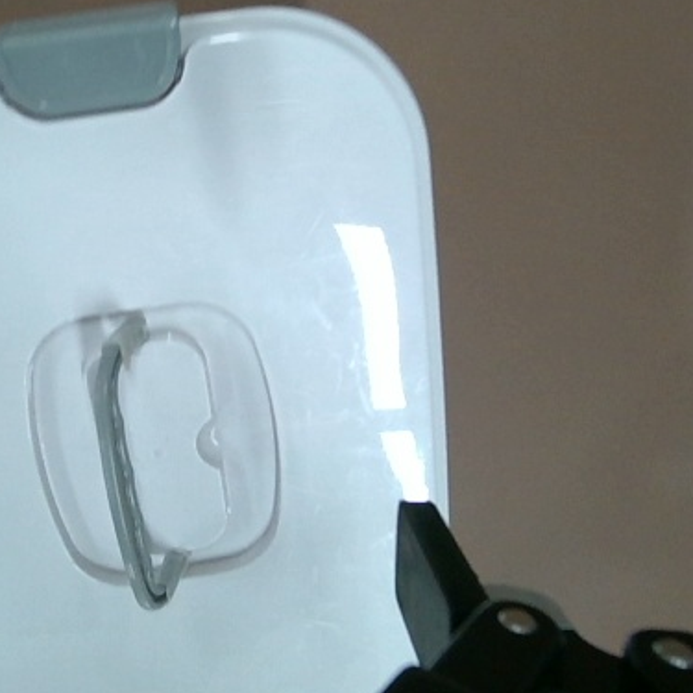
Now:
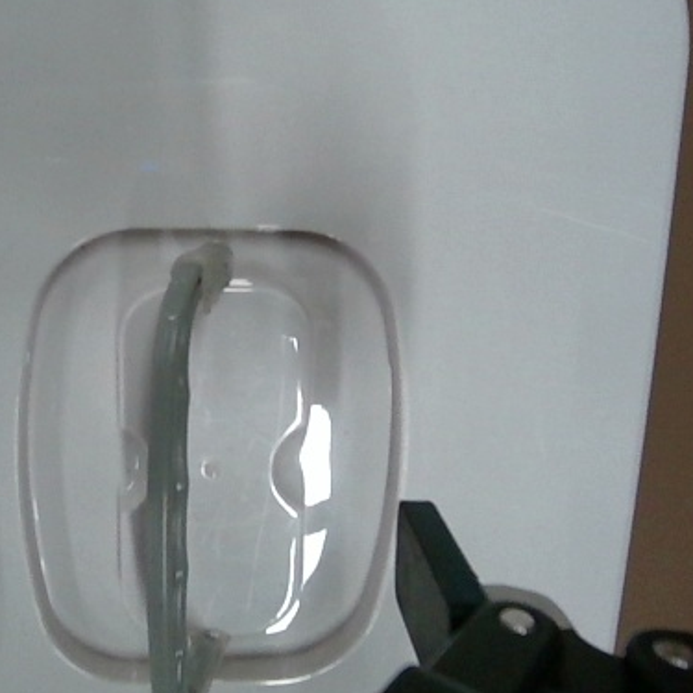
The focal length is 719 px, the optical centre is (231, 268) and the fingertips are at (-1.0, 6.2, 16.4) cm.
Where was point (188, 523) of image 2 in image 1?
[141, 490]
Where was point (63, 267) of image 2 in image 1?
[43, 344]
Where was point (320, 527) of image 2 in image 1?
[236, 478]
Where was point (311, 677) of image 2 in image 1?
[245, 568]
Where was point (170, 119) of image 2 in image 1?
[91, 248]
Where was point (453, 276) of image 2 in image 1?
[292, 315]
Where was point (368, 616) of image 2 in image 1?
[277, 527]
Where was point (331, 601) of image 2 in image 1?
[251, 521]
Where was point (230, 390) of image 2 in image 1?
[160, 404]
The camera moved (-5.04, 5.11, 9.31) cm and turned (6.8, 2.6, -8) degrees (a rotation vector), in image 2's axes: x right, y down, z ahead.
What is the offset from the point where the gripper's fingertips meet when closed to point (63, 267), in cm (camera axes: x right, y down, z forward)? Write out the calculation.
In image 1: (43, 344)
Lens distortion: small
Corrected for the turn = (43, 344) rotated by (-6.8, -2.6, 8) degrees = (-11, 403)
Shift in y = 403 - 267 = 136 px
Pixels from centre = 403 - 268 = 135 px
Depth = (focal length · move down - pixels from centre · move ahead) / shift = (719 · 5.11 - 135 · 9.31) / 136 = (3674.09 - 1256.85) / 136 = 2417.24 / 136 = 17.8 cm
Right of the camera = (x - centre x) · depth / focal length = (63 - 231) · 17.8 / 719 = -4.2 cm
Down from the camera = (y - centre y) · depth / focal length = (267 - 268) · 17.8 / 719 = 0.0 cm
From the fingertips = (right, down, depth) - fingertips = (-4.2, 0.0, 17.8) - (-1.0, 6.2, 16.4) = (-3.2, -6.2, 1.4) cm
Between the fingers? no
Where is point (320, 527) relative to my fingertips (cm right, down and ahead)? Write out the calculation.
In image 1: (236, 478)
Lens distortion: small
Corrected for the turn = (236, 478) rotated by (-6.8, -2.6, 8) degrees = (166, 571)
Shift in x = 166 - 320 = -154 px
Pixels from centre = 166 - 231 = -65 px
Depth = (focal length · move right - pixels from centre · move ahead) / shift = (719 · (-5.04) - (-65) · 9.31) / (-154) = (-3623.76 - (-605.15)) / (-154) = -3018.61 / (-154) = 19.6 cm
Right of the camera = (x - centre x) · depth / focal length = (320 - 231) · 19.6 / 719 = 2.4 cm
Down from the camera = (y - centre y) · depth / focal length = (527 - 268) · 19.6 / 719 = 7.1 cm
From the fingertips = (right, down, depth) - fingertips = (2.4, 7.1, 19.6) - (-1.0, 6.2, 16.4) = (3.4, 0.9, 3.2) cm
Between the fingers? no
